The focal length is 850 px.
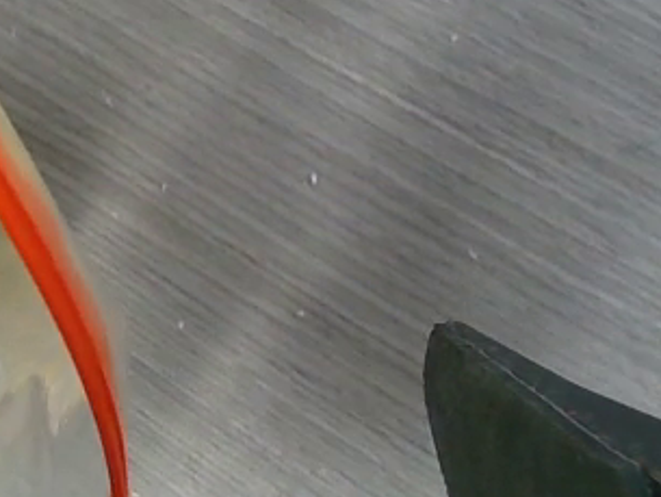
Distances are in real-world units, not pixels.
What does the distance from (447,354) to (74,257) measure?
12.6 centimetres

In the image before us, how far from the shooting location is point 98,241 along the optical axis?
0.755ft

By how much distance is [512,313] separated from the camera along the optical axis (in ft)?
0.725

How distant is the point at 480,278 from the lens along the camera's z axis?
0.222 meters

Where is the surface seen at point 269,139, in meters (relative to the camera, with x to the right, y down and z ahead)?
(-0.016, -0.029, 0.226)

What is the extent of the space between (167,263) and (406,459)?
80mm

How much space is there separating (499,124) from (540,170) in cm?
1.5

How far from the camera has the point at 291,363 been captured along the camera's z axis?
0.740 ft

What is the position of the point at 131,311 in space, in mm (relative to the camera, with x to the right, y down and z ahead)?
(-55, 17, 229)

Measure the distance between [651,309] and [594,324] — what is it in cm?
1.3

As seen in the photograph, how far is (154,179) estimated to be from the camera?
22.9 centimetres

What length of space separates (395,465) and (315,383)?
0.029m

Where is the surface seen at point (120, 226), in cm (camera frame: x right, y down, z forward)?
(-5.8, -0.6, 23.0)

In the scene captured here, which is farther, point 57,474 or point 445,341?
point 57,474

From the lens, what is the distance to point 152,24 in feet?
0.750

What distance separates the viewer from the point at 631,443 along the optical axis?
3.80 inches

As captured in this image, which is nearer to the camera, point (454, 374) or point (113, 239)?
point (454, 374)

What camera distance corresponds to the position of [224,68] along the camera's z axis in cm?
22.7

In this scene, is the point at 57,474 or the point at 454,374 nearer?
the point at 454,374

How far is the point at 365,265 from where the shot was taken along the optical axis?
0.224 meters

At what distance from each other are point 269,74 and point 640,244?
3.95 inches
